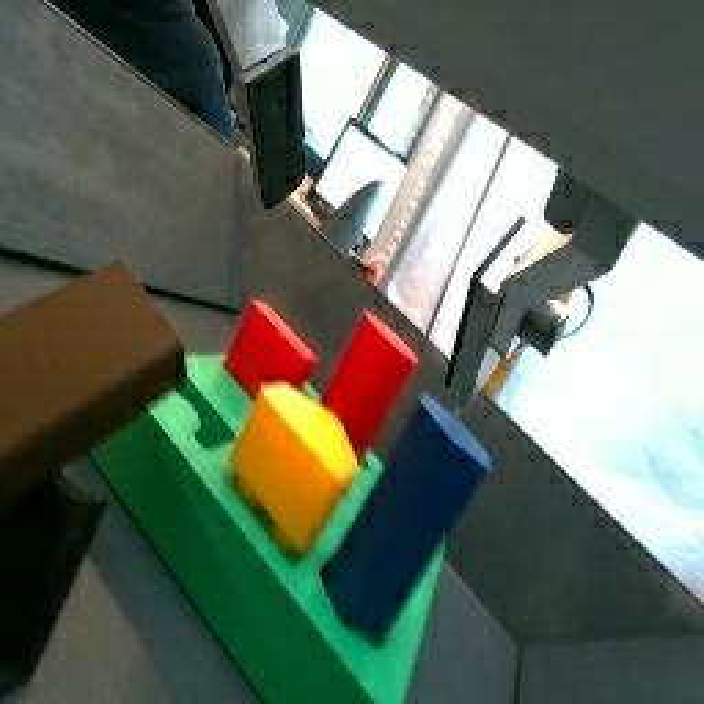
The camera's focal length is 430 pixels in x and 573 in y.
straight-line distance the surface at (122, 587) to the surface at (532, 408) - 53.2 cm
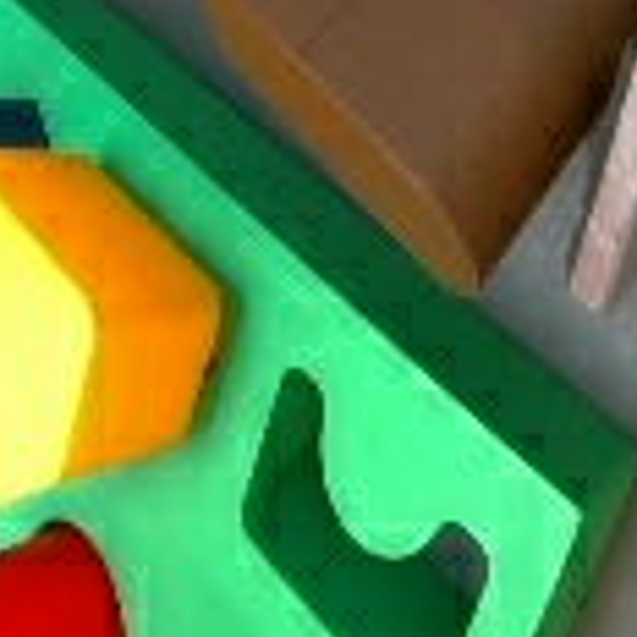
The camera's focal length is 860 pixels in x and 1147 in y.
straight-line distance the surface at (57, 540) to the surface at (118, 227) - 8.6 cm
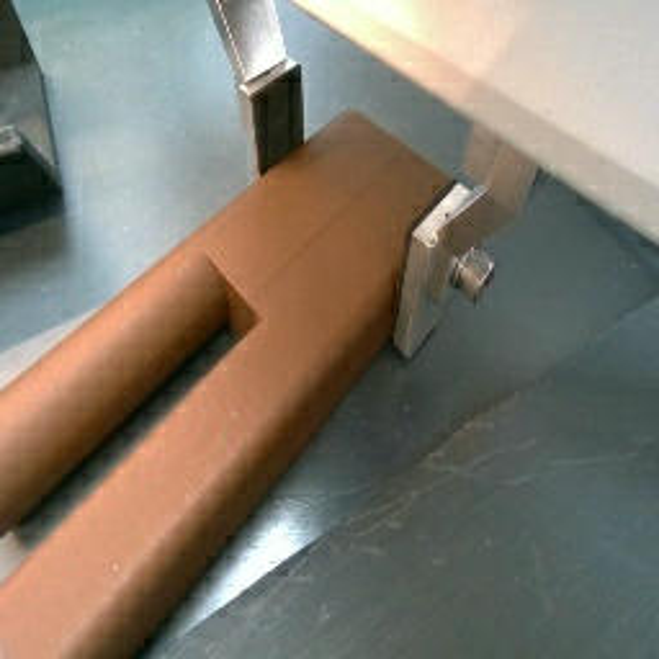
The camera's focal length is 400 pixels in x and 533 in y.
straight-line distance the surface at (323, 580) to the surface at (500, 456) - 4.9 cm
